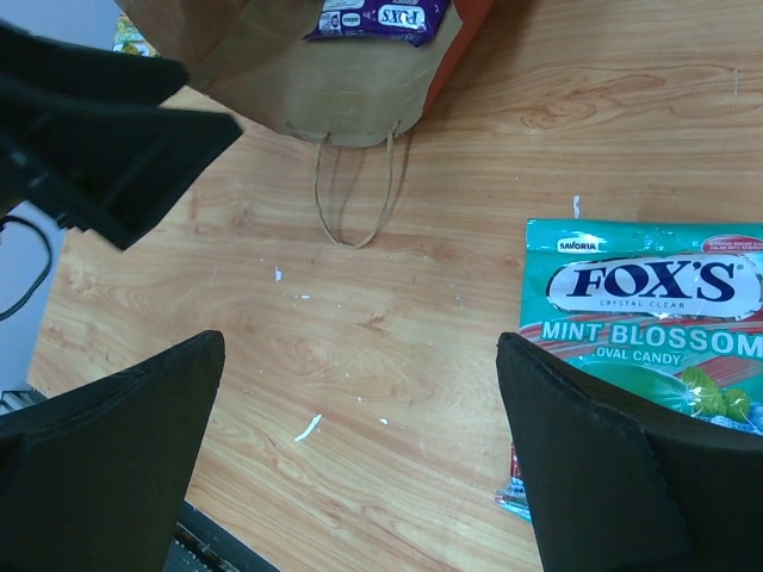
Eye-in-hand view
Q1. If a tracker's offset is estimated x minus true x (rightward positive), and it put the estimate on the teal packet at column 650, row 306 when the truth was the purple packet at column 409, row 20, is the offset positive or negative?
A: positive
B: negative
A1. A

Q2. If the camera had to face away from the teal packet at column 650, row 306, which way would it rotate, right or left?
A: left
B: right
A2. A

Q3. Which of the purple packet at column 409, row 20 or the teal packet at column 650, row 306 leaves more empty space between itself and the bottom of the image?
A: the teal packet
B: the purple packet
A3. B

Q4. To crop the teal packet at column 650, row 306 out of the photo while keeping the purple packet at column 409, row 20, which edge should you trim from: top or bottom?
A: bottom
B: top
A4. A

